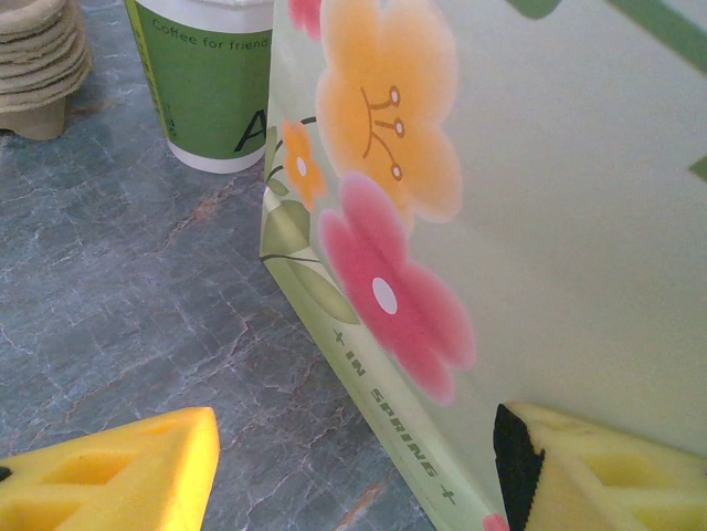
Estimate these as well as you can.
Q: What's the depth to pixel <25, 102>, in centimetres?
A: 19.6 cm
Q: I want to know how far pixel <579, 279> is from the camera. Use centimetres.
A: 7.6 cm
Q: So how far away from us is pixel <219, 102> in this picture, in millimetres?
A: 209 mm
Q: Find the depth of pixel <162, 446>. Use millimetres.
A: 73 mm
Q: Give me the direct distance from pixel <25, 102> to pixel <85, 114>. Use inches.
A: 2.5 in
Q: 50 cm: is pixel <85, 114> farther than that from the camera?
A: no
